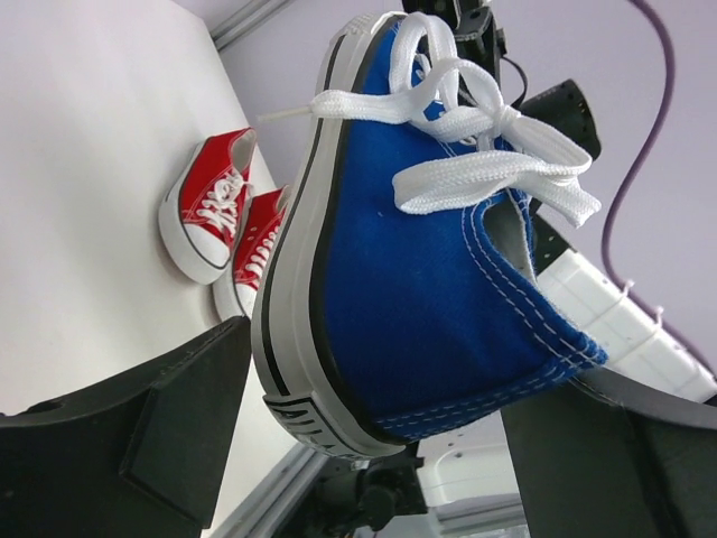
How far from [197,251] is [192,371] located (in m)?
0.396

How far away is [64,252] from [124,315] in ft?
0.243

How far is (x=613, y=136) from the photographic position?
0.675 metres

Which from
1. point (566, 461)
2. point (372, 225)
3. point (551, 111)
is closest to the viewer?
point (566, 461)

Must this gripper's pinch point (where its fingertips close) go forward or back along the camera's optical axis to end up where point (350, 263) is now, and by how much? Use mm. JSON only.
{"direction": "back", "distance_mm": 42}

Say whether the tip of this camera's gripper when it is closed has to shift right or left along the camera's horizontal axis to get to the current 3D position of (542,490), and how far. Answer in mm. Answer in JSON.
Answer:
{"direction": "right", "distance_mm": 40}

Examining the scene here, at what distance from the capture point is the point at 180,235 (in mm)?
466

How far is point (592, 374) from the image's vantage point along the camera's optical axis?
0.090 metres

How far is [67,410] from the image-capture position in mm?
70

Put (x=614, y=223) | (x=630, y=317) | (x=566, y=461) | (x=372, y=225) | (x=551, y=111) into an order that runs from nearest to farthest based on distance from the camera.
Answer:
1. (x=566, y=461)
2. (x=372, y=225)
3. (x=551, y=111)
4. (x=630, y=317)
5. (x=614, y=223)

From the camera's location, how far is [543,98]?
1.162 ft

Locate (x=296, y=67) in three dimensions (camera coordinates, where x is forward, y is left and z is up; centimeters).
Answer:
(81.2, 12.7, 37.7)

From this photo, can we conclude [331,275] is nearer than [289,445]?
Yes

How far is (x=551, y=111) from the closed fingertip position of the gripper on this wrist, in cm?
28.9

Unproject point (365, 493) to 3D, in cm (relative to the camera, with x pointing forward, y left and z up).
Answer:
(48.1, -0.2, -24.7)

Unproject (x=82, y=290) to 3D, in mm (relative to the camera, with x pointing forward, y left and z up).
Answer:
(376, 244, -18)

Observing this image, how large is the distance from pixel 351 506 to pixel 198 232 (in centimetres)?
35.5

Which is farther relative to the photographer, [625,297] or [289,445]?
[289,445]

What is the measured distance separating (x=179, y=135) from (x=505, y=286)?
59.7 centimetres

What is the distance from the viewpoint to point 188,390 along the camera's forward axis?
0.325 feet

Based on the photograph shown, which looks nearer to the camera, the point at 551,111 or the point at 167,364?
the point at 167,364

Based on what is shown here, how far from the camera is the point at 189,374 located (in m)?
0.100

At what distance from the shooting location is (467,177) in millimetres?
109

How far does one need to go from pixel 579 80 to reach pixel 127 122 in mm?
654

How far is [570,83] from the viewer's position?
1.139ft

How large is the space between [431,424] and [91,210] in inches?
16.92

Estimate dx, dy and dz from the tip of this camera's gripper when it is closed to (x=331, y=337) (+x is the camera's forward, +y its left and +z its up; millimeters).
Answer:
(-46, 9, 3)
